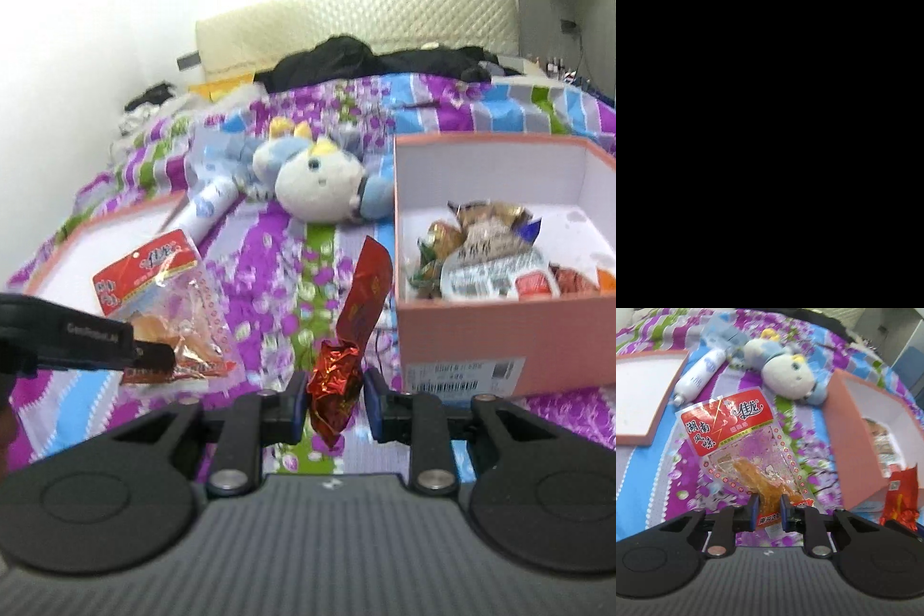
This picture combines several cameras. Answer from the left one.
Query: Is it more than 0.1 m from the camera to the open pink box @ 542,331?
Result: Yes.
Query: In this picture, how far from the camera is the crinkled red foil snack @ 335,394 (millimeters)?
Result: Roughly 128 mm.
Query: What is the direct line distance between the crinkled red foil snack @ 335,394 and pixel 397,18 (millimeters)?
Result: Roughly 2020 mm.
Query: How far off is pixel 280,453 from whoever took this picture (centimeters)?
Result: Roughly 27.3 cm.
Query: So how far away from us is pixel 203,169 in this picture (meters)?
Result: Roughly 0.618 m.
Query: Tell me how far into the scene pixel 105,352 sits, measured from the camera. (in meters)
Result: Roughly 0.148 m.
